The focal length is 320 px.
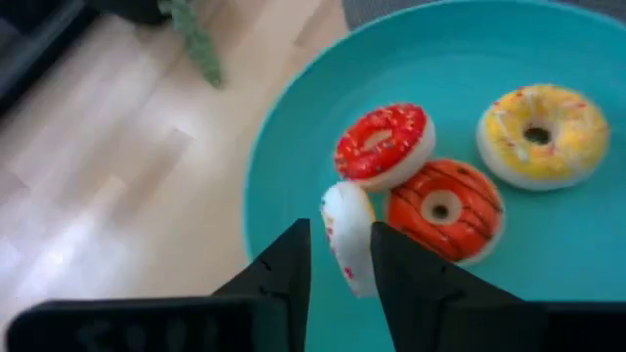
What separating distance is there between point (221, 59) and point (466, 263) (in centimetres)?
22.2

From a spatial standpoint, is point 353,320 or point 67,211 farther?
point 67,211

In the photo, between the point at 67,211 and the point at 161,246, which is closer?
the point at 161,246

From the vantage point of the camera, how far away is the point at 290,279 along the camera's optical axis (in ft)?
0.21

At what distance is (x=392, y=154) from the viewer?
0.14m

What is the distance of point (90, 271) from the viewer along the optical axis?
20.5 centimetres

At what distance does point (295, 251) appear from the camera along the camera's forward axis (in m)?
0.08

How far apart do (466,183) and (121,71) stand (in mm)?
293

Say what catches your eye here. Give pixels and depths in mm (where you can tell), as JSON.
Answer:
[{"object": "round teal plate", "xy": [293, 148], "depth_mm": 175}, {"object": "small white-sided toy ring donut", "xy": [349, 235]}, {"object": "orange-iced donut", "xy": [445, 208], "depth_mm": 136}]

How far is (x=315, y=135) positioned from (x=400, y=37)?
0.07 meters

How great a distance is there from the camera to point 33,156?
0.27 metres

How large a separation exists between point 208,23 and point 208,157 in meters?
0.13

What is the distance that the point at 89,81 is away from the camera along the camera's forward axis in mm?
286

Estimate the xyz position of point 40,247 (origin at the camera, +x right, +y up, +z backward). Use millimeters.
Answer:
(-197, -49, -224)

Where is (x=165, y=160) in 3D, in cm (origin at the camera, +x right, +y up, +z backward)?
(-10.6, 1.3, -22.3)

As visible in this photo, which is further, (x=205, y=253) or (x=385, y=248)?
(x=205, y=253)

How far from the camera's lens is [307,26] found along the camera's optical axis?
0.23m

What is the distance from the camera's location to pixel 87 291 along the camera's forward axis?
0.652 feet
